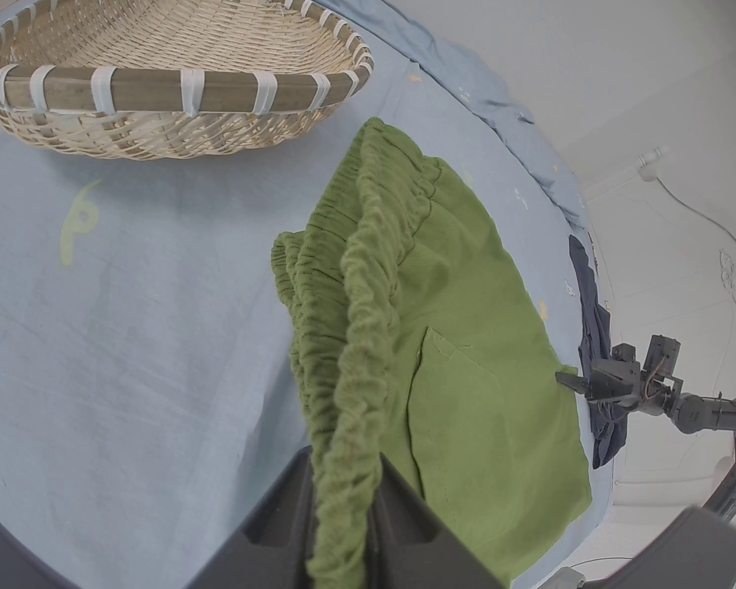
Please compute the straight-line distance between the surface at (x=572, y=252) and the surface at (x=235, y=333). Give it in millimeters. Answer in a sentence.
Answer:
The direct distance between the surface at (x=572, y=252) and the surface at (x=235, y=333) works out to 819 mm.
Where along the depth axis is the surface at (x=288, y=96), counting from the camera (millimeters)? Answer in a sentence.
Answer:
In this image, the depth of the surface at (x=288, y=96) is roughly 89 mm.
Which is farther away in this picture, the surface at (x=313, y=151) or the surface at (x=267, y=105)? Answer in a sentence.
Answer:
Ranking the surface at (x=313, y=151) and the surface at (x=267, y=105) by depth, the farther comes out as the surface at (x=313, y=151).
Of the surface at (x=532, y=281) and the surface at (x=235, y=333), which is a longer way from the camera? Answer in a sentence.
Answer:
Of the surface at (x=532, y=281) and the surface at (x=235, y=333), the one farther from the camera is the surface at (x=532, y=281).
